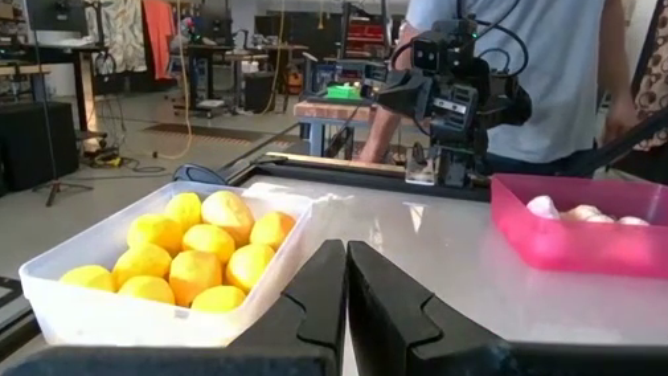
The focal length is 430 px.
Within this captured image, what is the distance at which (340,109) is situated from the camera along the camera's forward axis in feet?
5.929

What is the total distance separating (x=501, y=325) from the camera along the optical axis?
0.408 meters

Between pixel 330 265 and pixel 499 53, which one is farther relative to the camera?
pixel 499 53

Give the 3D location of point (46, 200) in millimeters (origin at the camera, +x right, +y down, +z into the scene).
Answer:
(-1958, 85, 2796)

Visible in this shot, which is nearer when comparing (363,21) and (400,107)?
(400,107)

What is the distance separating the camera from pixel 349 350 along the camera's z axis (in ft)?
1.138

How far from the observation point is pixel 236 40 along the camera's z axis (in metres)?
5.036

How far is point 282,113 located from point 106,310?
16.987ft

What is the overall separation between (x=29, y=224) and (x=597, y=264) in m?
2.890

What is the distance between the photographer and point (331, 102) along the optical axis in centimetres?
187.2

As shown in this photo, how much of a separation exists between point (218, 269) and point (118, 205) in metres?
2.761

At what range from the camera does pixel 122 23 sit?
13.752ft

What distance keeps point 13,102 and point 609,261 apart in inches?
151.57

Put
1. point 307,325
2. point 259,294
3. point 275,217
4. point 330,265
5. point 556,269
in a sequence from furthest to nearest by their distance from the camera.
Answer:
point 556,269 → point 275,217 → point 259,294 → point 330,265 → point 307,325

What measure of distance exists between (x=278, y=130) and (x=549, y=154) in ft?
13.855

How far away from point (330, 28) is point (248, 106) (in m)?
1.352

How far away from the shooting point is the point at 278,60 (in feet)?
16.109

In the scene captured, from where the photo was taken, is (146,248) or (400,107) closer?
(146,248)

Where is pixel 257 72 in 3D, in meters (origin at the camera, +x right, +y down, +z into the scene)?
(-0.927, -1.390, 5.102)

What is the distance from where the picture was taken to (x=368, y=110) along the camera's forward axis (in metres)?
1.802

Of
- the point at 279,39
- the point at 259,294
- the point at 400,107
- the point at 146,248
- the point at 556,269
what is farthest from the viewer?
the point at 279,39

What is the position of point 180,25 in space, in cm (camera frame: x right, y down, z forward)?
(-166.0, -175.1, 452.4)

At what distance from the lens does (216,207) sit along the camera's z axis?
0.485 metres
